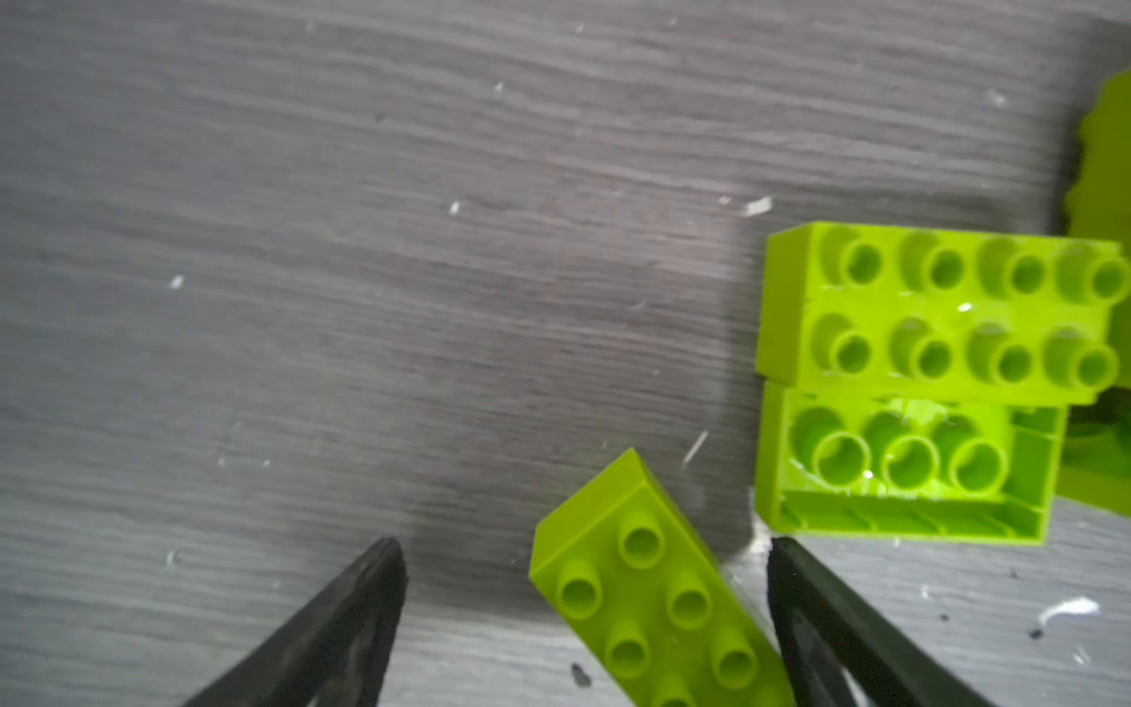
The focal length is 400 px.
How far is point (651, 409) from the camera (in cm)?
9.9
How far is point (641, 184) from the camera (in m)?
0.09
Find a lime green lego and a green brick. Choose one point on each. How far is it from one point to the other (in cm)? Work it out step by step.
Lime green lego: pixel (622, 565), depth ≈ 8.2 cm
Green brick: pixel (897, 467), depth ≈ 9.3 cm
Gap in the image plane ≈ 6.8 cm
Depth gap = 9.3 - 8.2 = 1.1 cm
Total distance = sqrt(gap in the image plane^2 + depth gap^2) = sqrt(6.8^2 + 1.1^2) = 6.9 cm
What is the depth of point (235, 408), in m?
0.10
